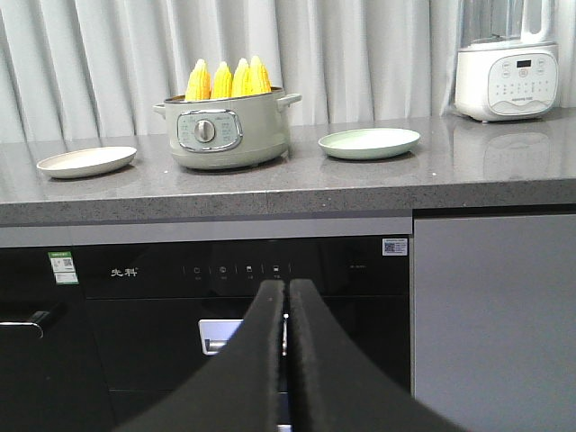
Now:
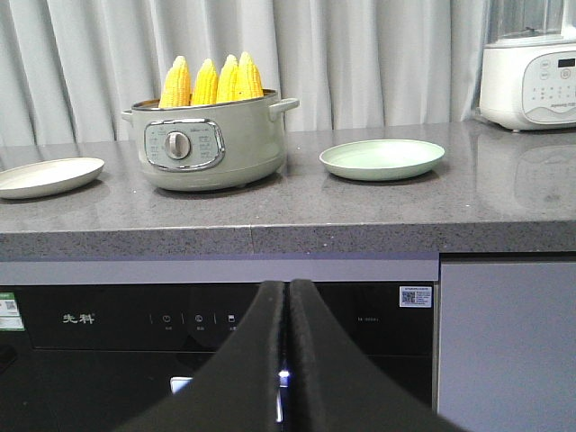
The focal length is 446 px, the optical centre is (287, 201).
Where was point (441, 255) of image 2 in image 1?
[414, 211]
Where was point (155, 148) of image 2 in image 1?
[186, 133]
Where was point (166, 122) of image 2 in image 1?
[194, 113]
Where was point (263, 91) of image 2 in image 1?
[271, 88]
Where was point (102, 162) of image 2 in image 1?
[134, 149]
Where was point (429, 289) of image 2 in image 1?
[405, 240]
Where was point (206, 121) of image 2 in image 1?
[227, 111]
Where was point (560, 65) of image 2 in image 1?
[518, 65]
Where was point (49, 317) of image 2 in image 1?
[100, 271]
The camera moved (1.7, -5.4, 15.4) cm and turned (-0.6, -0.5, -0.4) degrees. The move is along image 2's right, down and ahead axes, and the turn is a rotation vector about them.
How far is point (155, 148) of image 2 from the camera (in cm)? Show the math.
Match in image 1: (186, 133)
Lens distortion: small
Corrected for the turn = (186, 133) rotated by (0.6, 0.5, 0.4) degrees = (190, 128)
Shift in x = 190 - 155 = 35 px
Pixels from centre = 190 - 287 = -97 px
Depth = (focal length × move right - pixels from centre × move ahead) / shift = (446 × 1.7 - (-97) × 15.4) / 35 = (758.2 - (-1493.8)) / 35 = 2252 / 35 = 64.3 cm
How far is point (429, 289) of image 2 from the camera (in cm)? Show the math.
Match in image 1: (405, 240)
Lens distortion: small
Corrected for the turn = (405, 240) rotated by (0.6, 0.5, 0.4) degrees = (409, 236)
Shift in y = 236 - 289 = -53 px
Pixels from centre = 236 - 201 = 35 px
Depth = (focal length × move down - pixels from centre × move ahead) / shift = (446 × (-5.4) - 35 × 15.4) / (-53) = (-2408.4 - 539) / (-53) = -2947.4 / (-53) = 55.6 cm
